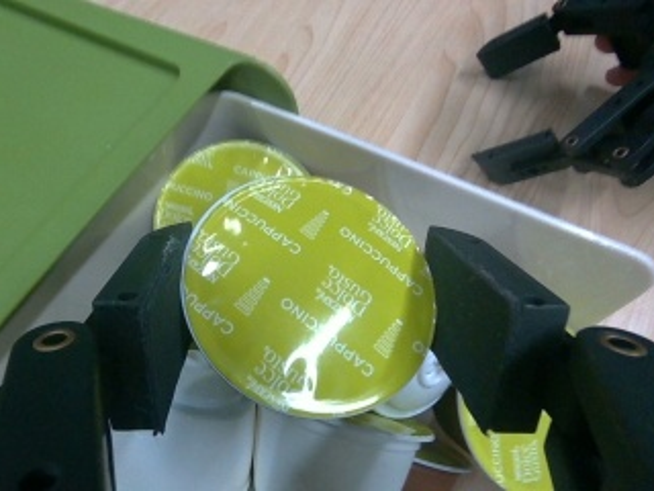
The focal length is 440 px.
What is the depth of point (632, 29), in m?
0.21
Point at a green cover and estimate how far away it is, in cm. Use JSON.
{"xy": [11, 99], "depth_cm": 12.6}
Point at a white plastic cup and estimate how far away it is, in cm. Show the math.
Location: (317, 455)
Endpoints: (257, 448), (411, 461)
Apparent size = √((411 − 257)² + (461 − 448)²) = 155 px
True size ≈ 4.0 cm
Depth = focal length × true size ÷ apparent size = 440 × 4.0 ÷ 155 = 11.4 cm
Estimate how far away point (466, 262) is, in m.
0.08
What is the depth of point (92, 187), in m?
0.11
